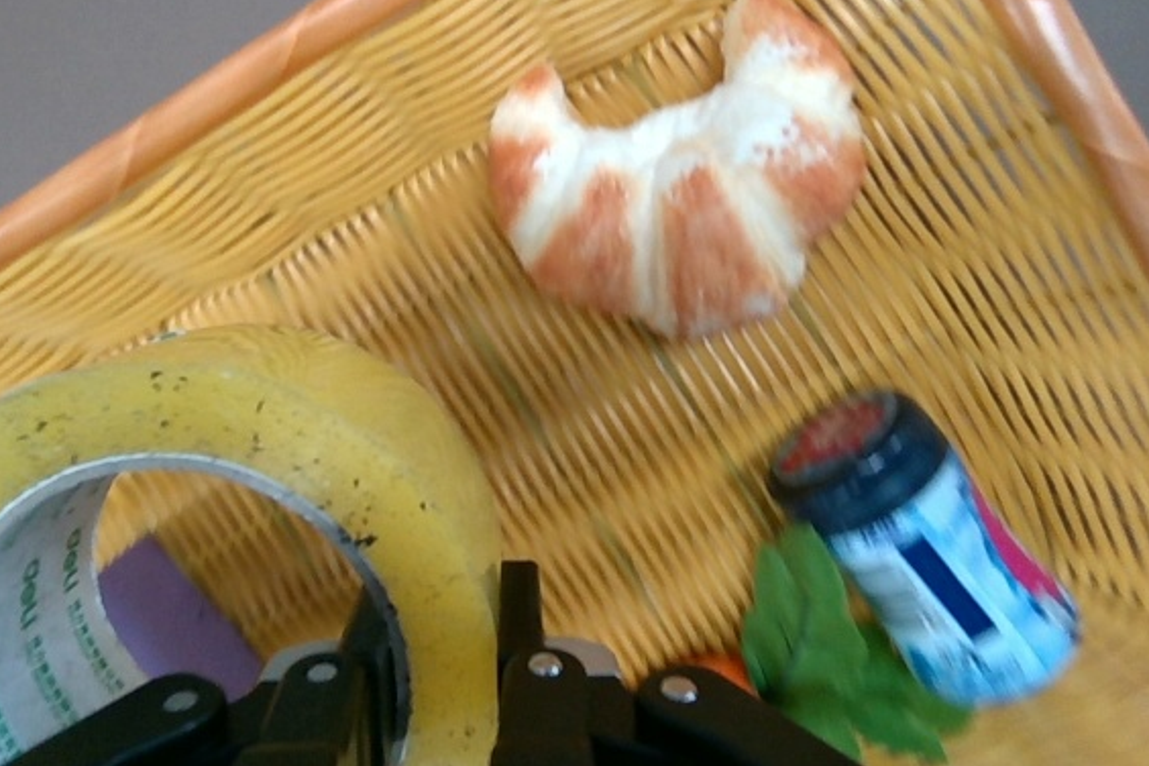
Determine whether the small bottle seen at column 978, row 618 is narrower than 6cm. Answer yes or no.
yes
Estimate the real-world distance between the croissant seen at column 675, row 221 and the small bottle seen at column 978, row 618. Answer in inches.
5.2in
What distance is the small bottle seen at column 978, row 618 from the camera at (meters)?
0.206m
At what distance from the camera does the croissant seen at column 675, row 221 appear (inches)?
7.8in
